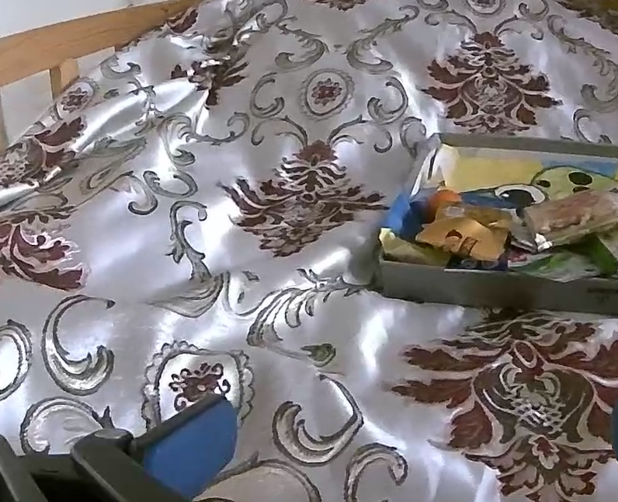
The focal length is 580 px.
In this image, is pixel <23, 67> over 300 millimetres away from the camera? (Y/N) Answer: Y
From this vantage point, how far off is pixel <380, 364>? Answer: 35.2 centimetres
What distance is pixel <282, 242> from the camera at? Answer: 49.8 centimetres
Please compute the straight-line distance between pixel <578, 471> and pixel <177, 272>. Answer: 29.9 centimetres
